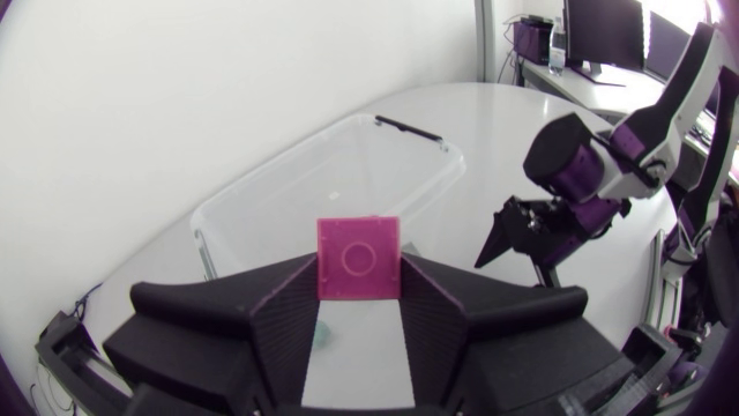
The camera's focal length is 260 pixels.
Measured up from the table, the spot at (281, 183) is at 14.5 cm.
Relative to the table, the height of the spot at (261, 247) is 8.1 cm.
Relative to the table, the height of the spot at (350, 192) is 7.5 cm.
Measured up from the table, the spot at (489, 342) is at 28.6 cm.
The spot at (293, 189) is 12.9 cm above the table.
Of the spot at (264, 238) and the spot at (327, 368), the spot at (327, 368) is lower.
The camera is 33.7 cm above the table.
